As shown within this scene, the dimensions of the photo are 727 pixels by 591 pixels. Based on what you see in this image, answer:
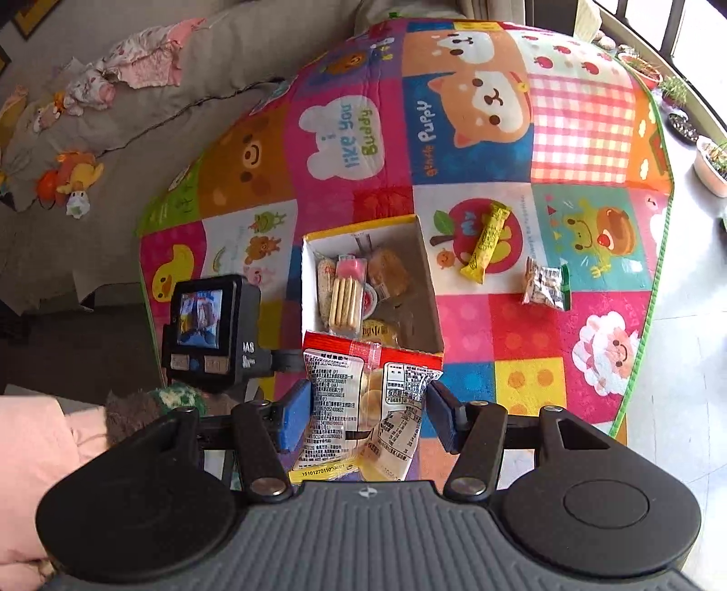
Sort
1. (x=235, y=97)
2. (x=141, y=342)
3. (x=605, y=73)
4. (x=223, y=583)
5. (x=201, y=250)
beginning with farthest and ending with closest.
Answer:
(x=141, y=342), (x=235, y=97), (x=201, y=250), (x=605, y=73), (x=223, y=583)

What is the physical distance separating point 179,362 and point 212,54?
1.069 m

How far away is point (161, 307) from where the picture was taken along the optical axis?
23.18 inches

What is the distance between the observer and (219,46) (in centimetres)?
74.9

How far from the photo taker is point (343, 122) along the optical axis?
18.02 inches

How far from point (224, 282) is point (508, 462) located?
365 millimetres

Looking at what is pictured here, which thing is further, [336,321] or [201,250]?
[201,250]

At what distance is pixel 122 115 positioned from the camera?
0.897 meters

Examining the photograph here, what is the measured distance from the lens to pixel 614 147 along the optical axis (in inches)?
15.89

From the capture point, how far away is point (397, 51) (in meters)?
0.445

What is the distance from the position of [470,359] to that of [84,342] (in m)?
1.679

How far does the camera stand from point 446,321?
44.8 centimetres

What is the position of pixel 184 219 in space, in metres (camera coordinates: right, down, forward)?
(-0.365, -0.178, 0.581)

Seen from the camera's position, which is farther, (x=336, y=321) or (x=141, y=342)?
(x=141, y=342)

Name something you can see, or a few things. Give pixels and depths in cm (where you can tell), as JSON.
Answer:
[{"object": "yellow snack bar", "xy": [486, 240], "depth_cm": 45.5}, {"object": "red-topped snack packet", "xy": [363, 404], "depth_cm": 12.9}, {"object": "toy", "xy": [68, 177]}, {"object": "yellow cardboard box", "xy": [432, 296], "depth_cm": 38.8}, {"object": "colourful cartoon play mat", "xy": [500, 136], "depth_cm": 43.3}]

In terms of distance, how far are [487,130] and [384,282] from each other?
0.913ft

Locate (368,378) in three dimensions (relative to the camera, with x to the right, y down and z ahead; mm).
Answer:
(0, 27, 130)

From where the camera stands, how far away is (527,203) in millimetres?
481
